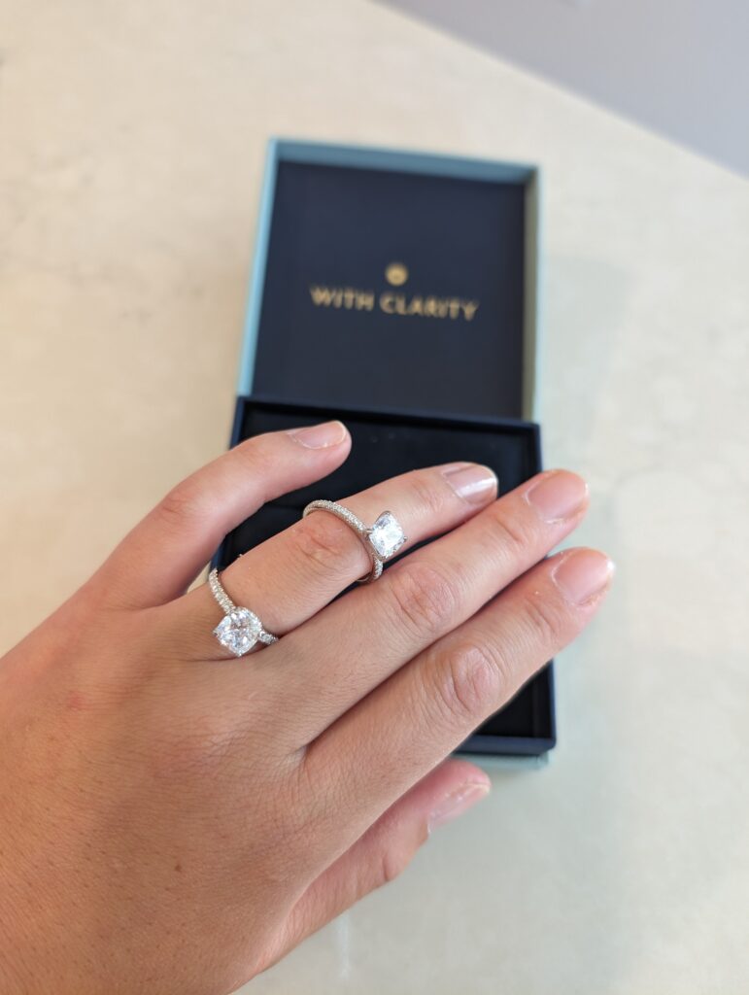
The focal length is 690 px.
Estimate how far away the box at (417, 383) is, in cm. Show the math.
Endpoints: (465, 157), (465, 758)
Actual size ≈ 18.8 cm
Apparent size = 758 - 157 = 601 px
Depth = focal length · actual size / apparent size = 690 · 18.8 / 601 = 21.6 cm
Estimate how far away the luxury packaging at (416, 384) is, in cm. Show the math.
Endpoints: (443, 154), (462, 756)
Actual size ≈ 18.8 cm
Apparent size = √((462 - 443)² + (756 - 154)²) = 602 px
Depth = focal length · actual size / apparent size = 690 · 18.8 / 602 = 21.5 cm
